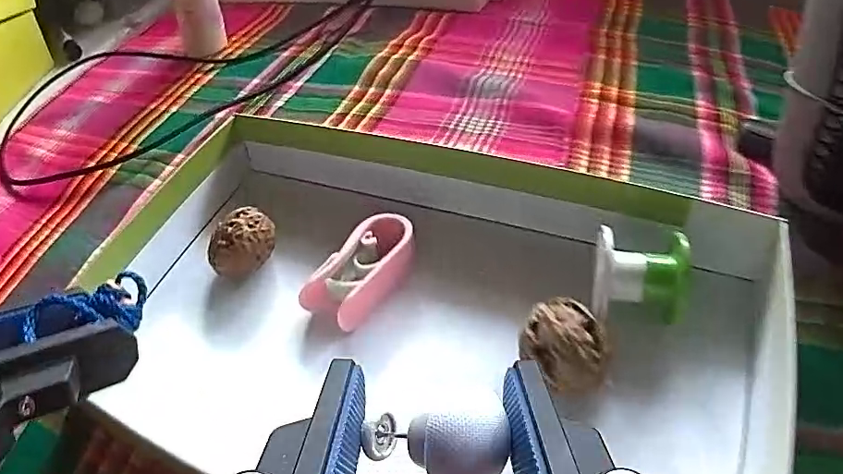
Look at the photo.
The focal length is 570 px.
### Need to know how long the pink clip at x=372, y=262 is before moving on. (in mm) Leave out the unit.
46

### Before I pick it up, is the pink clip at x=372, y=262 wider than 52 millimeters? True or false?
False

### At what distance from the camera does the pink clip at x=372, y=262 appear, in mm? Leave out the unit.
217

